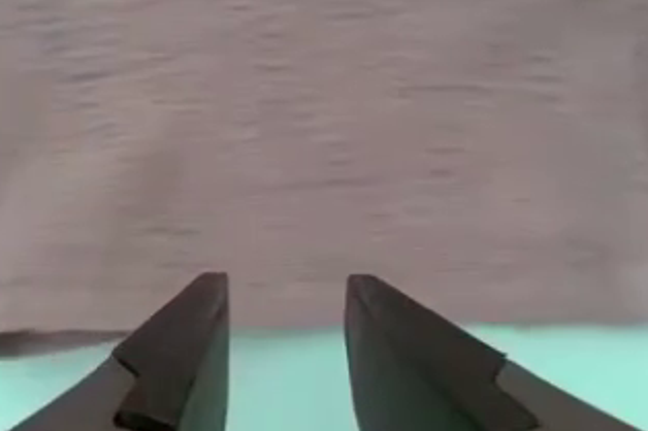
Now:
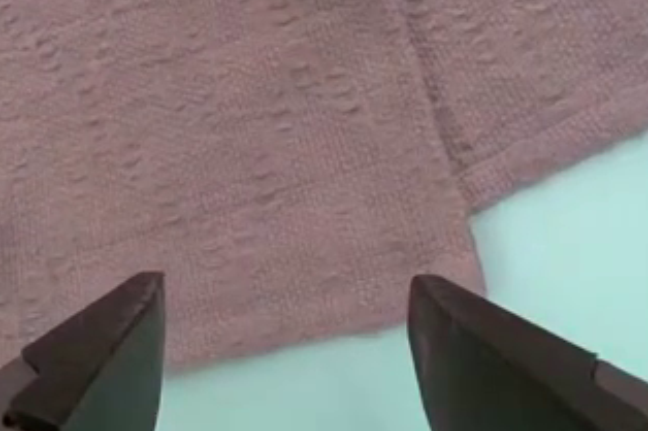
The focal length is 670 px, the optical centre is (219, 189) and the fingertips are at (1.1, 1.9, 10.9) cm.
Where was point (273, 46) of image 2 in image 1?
[476, 18]
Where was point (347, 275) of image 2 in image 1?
[515, 263]
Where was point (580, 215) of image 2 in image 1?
out of view
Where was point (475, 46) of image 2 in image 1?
out of view
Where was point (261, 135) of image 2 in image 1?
[448, 107]
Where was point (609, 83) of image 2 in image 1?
out of view
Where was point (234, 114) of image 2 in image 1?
[422, 82]
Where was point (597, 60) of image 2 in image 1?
out of view
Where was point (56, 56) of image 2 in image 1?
out of view
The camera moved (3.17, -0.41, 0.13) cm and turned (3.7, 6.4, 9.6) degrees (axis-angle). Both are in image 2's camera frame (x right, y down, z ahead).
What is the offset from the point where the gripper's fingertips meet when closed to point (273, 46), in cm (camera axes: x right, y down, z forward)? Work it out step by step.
Same point in image 1: (476, 18)
Lens distortion: small
With the camera's turn undone = (476, 18) rotated by (-3.7, -6.4, -9.6) degrees = (364, 36)
Parallax in x = 364 - 273 = 91 px
Pixels from centre = 364 - 219 = 145 px
Depth = (focal length × move right - pixels from centre × move ahead) / parallax = (670 × 3.17 - 145 × 0.13) / 91 = (2123.9 - 18.85) / 91 = 2105.05 / 91 = 23.1 cm
Right of the camera = (x - centre x) × depth / focal length = (273 - 219) × 23.1 / 670 = 1.9 cm
Down from the camera = (y - centre y) × depth / focal length = (46 - 189) × 23.1 / 670 = -4.9 cm
From the fingertips = (right, down, depth) - fingertips = (1.9, -4.9, 23.1) - (1.1, 1.9, 10.9) = (0.8, -6.8, 12.2) cm
Between the fingers? no
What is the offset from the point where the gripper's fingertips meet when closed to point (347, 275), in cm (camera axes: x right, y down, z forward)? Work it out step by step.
Same point in image 1: (515, 263)
Lens distortion: small
With the camera's turn undone = (515, 263) rotated by (-3.7, -6.4, -9.6) degrees = (443, 260)
Parallax in x = 443 - 347 = 96 px
Pixels from centre = 443 - 219 = 224 px
Depth = (focal length × move right - pixels from centre × move ahead) / parallax = (670 × 3.17 - 224 × 0.13) / 96 = (2123.9 - 29.12) / 96 = 2094.78 / 96 = 21.8 cm
Right of the camera = (x - centre x) × depth / focal length = (347 - 219) × 21.8 / 670 = 4.2 cm
Down from the camera = (y - centre y) × depth / focal length = (275 - 189) × 21.8 / 670 = 2.8 cm
From the fingertips = (right, down, depth) - fingertips = (4.2, 2.8, 21.8) - (1.1, 1.9, 10.9) = (3.1, 0.9, 10.9) cm
Between the fingers? no
